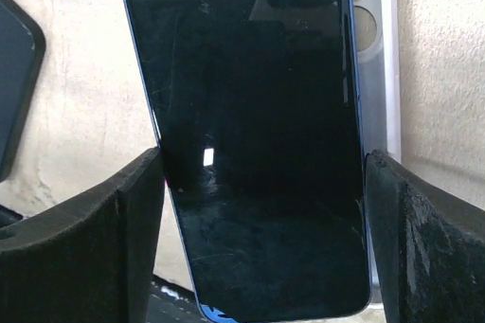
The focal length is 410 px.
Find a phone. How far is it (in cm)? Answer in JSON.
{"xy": [239, 3], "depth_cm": 12.6}
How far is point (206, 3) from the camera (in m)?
0.127
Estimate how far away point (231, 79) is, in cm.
13.4
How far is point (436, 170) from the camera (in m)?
0.153
